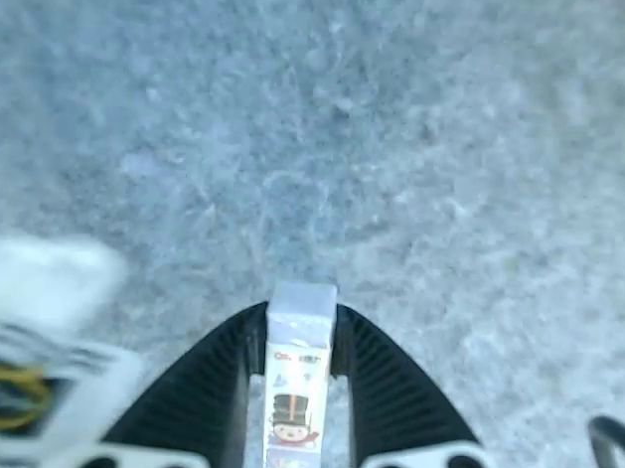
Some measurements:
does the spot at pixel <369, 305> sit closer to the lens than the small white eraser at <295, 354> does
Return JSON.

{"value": false}

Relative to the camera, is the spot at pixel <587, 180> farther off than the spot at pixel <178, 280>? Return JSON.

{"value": false}

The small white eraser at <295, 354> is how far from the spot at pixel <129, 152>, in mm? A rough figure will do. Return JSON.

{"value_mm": 84}

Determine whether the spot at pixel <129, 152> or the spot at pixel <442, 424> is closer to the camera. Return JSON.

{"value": "spot at pixel <442, 424>"}

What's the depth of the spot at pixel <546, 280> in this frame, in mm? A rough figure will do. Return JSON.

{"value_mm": 154}

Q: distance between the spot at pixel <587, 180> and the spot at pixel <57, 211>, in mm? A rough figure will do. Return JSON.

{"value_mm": 175}

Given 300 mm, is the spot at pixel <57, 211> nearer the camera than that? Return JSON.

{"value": true}

